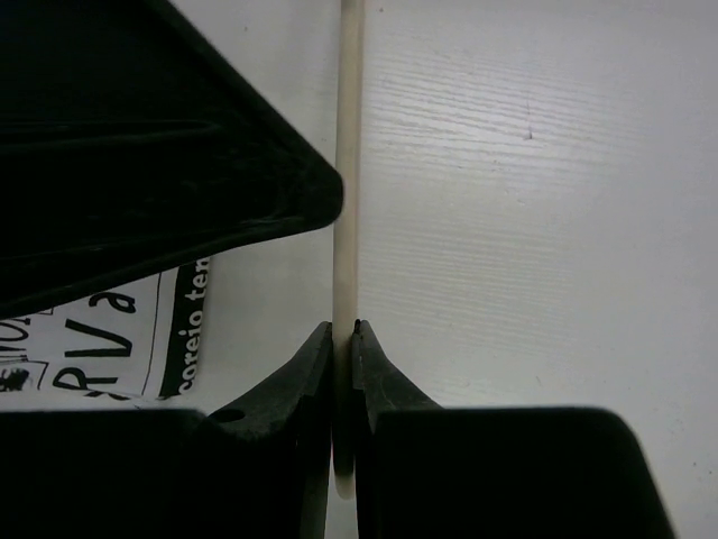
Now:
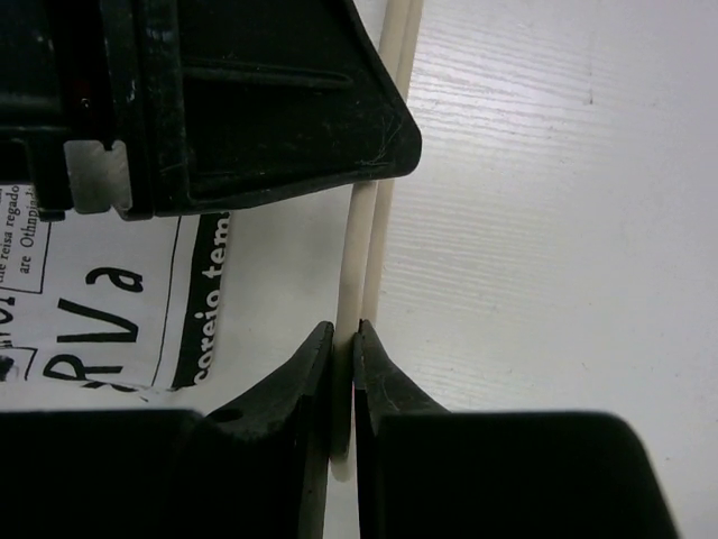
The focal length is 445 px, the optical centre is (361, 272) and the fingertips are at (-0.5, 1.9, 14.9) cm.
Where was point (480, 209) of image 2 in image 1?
[433, 235]
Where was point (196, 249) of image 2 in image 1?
[180, 275]
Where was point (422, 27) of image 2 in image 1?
[371, 78]
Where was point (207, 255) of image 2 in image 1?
[189, 280]
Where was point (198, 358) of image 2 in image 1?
[182, 371]
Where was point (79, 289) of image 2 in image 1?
[83, 310]
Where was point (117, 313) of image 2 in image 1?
[114, 332]
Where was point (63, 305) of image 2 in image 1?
[70, 325]
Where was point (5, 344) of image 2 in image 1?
[21, 358]
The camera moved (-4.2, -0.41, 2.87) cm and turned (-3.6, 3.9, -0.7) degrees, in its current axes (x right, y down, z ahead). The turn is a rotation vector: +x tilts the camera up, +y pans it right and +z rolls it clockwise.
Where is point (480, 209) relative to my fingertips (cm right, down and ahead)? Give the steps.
In image 1: (433, 235)
Lens distortion: small
With the camera's turn undone = (433, 235) rotated by (3.6, -3.9, 0.7) degrees = (403, 208)
Disparity in x = 403 - 480 = -77 px
Pixels from centre = 403 - 361 = 42 px
Depth = (focal length × move right - pixels from centre × move ahead) / disparity = (445 × (-4.2) - 42 × 2.87) / (-77) = (-1869 - 120.54) / (-77) = -1989.54 / (-77) = 25.8 cm
Right of the camera = (x - centre x) × depth / focal length = (480 - 361) × 25.8 / 445 = 6.9 cm
Down from the camera = (y - centre y) × depth / focal length = (209 - 272) × 25.8 / 445 = -3.7 cm
Offset = (right, down, depth) - fingertips = (6.9, -3.7, 25.8) - (-0.5, 1.9, 14.9) = (7.4, -5.6, 10.9) cm
If I closed now, would that point be between the fingertips? no
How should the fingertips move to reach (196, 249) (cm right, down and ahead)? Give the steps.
In image 1: (180, 275)
Lens distortion: small
With the camera's turn undone = (180, 275) rotated by (3.6, -3.9, 0.7) degrees = (143, 244)
Disparity in x = 143 - 196 = -53 px
Pixels from centre = 143 - 361 = -218 px
Depth = (focal length × move right - pixels from centre × move ahead) / disparity = (445 × (-4.2) - (-218) × 2.87) / (-53) = (-1869 - (-625.66)) / (-53) = -1243.34 / (-53) = 23.5 cm
Right of the camera = (x - centre x) × depth / focal length = (196 - 361) × 23.5 / 445 = -8.7 cm
Down from the camera = (y - centre y) × depth / focal length = (249 - 272) × 23.5 / 445 = -1.2 cm
Offset = (right, down, depth) - fingertips = (-8.7, -1.2, 23.5) - (-0.5, 1.9, 14.9) = (-8.2, -3.1, 8.6) cm
If I closed now, would that point be between the fingertips? no
